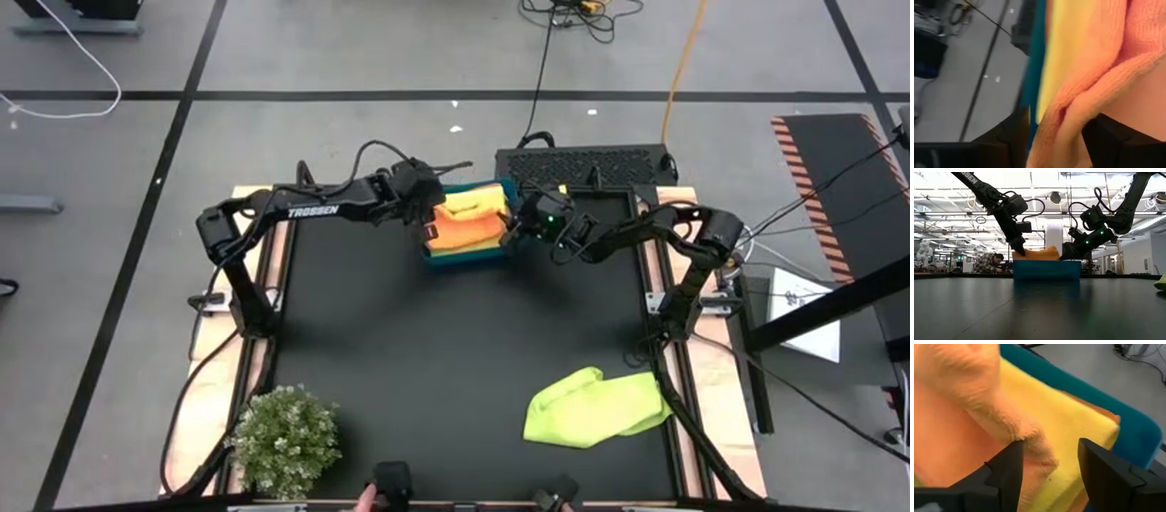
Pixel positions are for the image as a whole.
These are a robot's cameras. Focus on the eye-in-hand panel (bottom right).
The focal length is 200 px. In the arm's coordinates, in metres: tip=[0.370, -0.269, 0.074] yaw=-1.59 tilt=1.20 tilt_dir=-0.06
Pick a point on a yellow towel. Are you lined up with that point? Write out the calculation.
Yellow towel: pixel (1067, 426)
Spot straight below the gripper: (1045, 467)
Gap right in the image ≈ 0.018 m
Gap up in the image ≈ 0.037 m
Image right, in the arm's axes = (cos(yaw), sin(yaw)) = (cos(-1.59), sin(-1.59)) = (-0.019, -1.000)
Image up, in the arm's axes = (-sin(yaw), cos(yaw)) = (1.000, -0.019)
Move = gap right × image right + gap up × image up = 0.018 × (-0.019, -1.000) + 0.037 × (1.000, -0.019) = (0.037, -0.019) m
Target = tip + move = (0.370, -0.269) + (0.037, -0.019) = (0.407, -0.288) m
Length of the move = √(0.037² + (-0.019)²) = 0.042 m
Lined up (within 0.02 m)? 0.042 ≥ 0.02, so no
